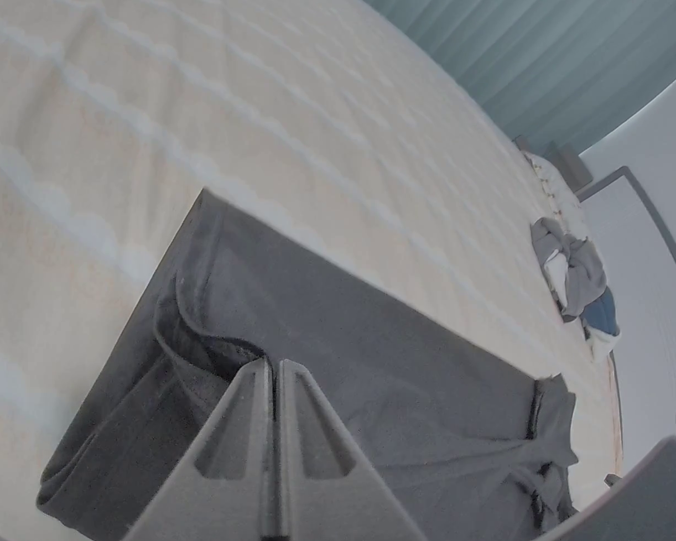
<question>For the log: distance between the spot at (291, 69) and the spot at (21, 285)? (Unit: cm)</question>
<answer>30.6</answer>
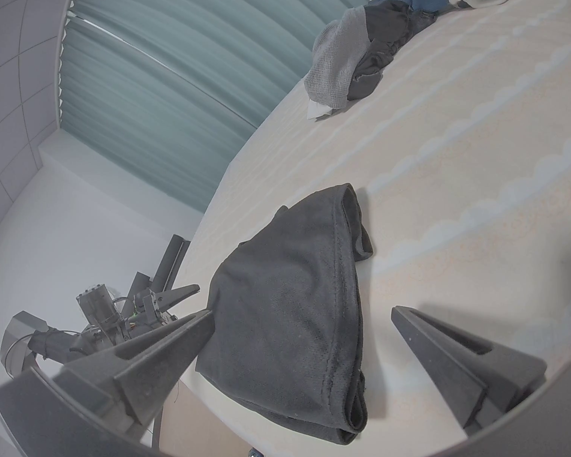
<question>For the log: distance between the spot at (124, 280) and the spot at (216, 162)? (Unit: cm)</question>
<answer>192.6</answer>
